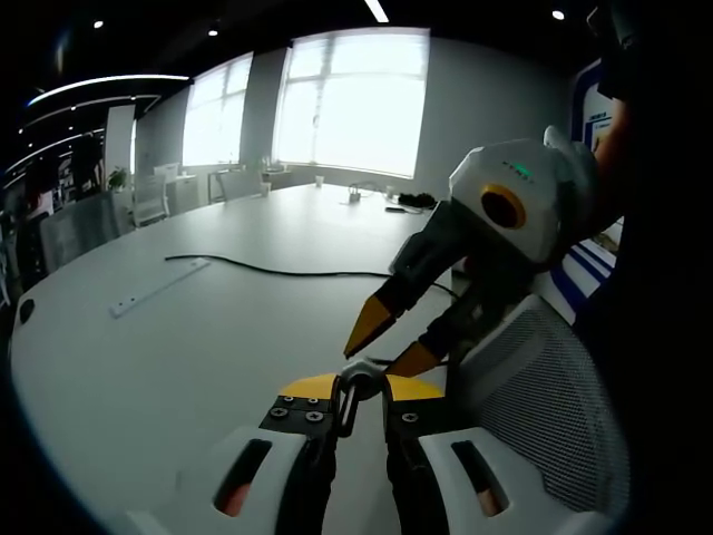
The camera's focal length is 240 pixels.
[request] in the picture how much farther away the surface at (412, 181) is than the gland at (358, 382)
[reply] 2.27 meters.
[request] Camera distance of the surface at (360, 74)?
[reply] 2.11 meters.
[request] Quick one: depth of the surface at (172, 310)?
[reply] 0.34 meters.
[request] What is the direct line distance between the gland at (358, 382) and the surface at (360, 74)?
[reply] 3.14 meters.
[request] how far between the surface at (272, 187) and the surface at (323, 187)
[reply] 1.32 meters.
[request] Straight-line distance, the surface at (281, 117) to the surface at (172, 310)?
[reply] 3.34 meters.
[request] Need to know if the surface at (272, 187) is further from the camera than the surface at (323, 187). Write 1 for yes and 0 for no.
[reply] 1
